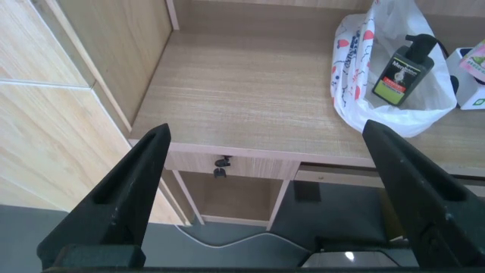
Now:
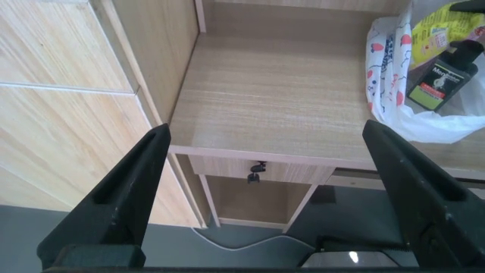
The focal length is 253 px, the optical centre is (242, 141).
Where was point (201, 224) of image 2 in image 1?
[184, 221]
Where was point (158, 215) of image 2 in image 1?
hidden
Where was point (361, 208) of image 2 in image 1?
[345, 205]
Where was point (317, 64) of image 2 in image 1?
[287, 60]
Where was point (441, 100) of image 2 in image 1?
[402, 94]
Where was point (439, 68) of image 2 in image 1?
[398, 62]
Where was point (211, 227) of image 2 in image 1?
[195, 225]
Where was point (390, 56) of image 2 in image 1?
[354, 52]
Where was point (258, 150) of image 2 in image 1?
[221, 144]
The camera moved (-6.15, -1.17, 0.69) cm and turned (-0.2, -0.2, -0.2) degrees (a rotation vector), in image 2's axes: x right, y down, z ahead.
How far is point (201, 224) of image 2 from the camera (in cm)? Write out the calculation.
Same point in image 1: (184, 221)
Lens distortion: small
Corrected for the turn = (184, 221) rotated by (0.2, 0.2, 0.2) degrees = (185, 220)
Parallax in x = 185 - 201 = -16 px
Pixels from centre = 185 - 242 = -57 px
Depth = (focal length × move right - pixels from centre × move ahead) / parallax = (253 × (-6.15) - (-57) × 0.69) / (-16) = (-1555.95 - (-39.33)) / (-16) = -1516.62 / (-16) = 94.8 cm
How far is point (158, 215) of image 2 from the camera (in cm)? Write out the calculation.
Same point in image 1: hidden, so can't triangulate
Depth ≈ 86.2 cm
